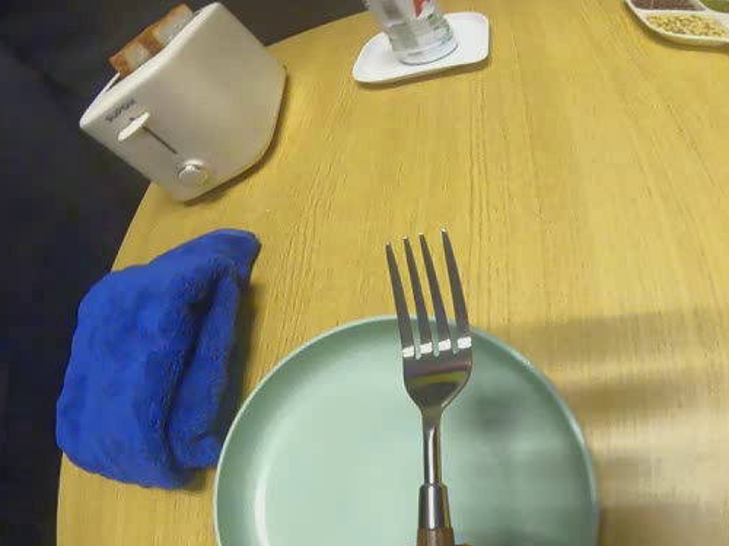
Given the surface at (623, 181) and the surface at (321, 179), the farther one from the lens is the surface at (321, 179).
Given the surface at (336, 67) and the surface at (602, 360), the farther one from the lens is the surface at (336, 67).
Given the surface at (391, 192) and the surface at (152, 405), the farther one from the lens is the surface at (391, 192).
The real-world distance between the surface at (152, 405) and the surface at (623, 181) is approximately 0.315 meters.
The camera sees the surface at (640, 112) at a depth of 0.283 meters.
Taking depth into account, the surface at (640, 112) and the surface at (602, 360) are 0.215 meters apart.
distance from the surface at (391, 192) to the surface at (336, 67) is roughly 0.279 meters
